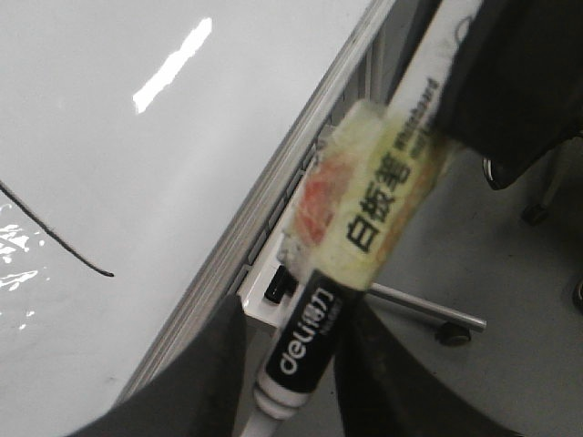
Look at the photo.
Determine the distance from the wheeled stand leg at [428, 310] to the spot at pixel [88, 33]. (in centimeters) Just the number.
107.8
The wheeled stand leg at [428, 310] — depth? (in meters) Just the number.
1.133
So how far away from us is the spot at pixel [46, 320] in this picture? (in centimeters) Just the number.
19.3
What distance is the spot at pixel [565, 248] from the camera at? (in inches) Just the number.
49.1
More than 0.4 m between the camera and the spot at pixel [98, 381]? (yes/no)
no
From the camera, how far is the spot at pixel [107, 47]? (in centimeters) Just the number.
22.1
